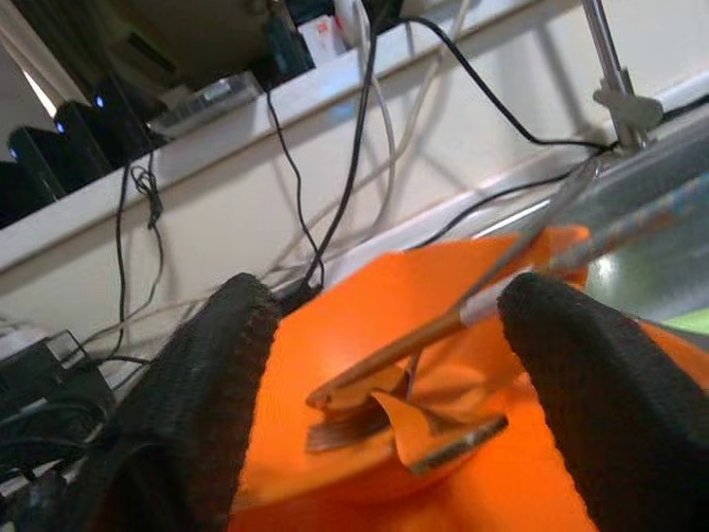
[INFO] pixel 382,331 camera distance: 0.28 m
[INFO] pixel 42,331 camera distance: 0.50 m
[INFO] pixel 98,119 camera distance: 0.56 m
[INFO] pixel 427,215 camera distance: 0.56 m
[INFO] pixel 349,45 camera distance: 0.54 m
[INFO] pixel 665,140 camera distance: 0.49 m
